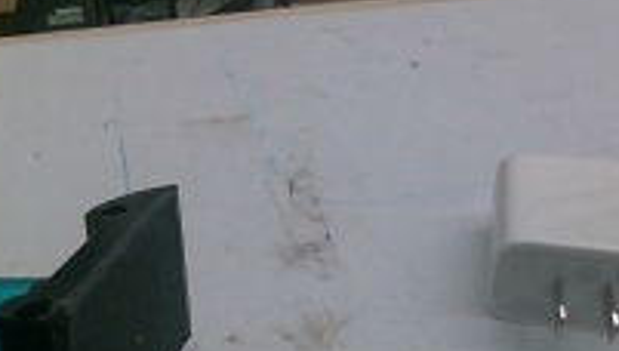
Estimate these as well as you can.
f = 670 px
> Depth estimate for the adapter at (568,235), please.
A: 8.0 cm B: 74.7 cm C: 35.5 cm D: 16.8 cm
D
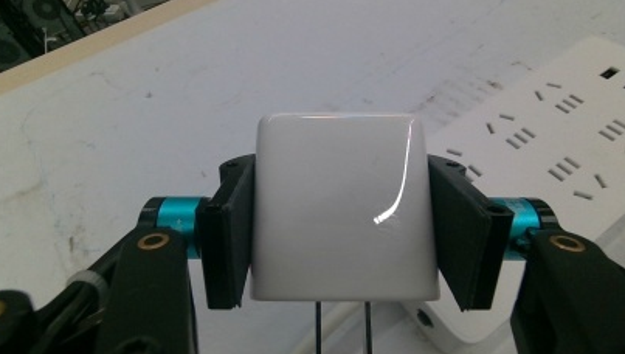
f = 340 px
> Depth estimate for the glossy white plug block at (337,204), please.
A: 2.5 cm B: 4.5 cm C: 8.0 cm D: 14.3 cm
C
